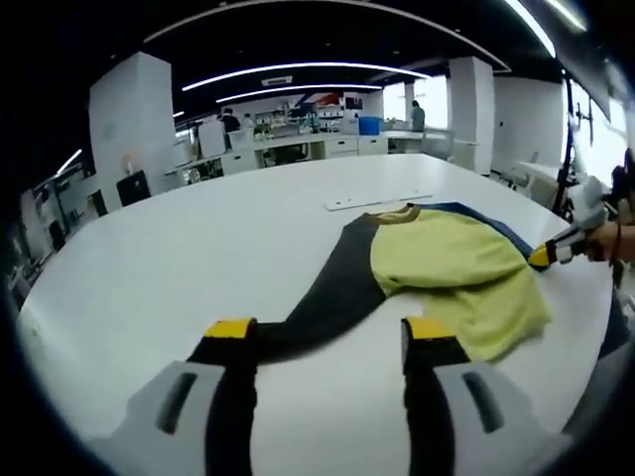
What's the length of the vector from the garment near [437, 273] to the point at [170, 132]? Round it. Don't use digits. Three hundred thirty-seven centimetres
what's the gap in depth from the garment near [437, 273] to the point at [424, 203]
Round it. Don't use digits. Twenty-four centimetres
Who's closer to the camera, the white bench near [199, 249] or the pale strip near [379, 201]? The white bench
Find the depth of the point at [223, 295]. Round it. Don't use digits. Twenty-six centimetres
So how far is the pale strip near [379, 201] from the white bench near [199, 249]? Round it. Don't use digits. Forty-two centimetres
Which lies at the greater depth: the point at [170, 132] or the point at [430, 107]? The point at [430, 107]
What depth does the camera see the point at [379, 151] at? Round it. Don't use digits. Two hundred thirty-nine centimetres
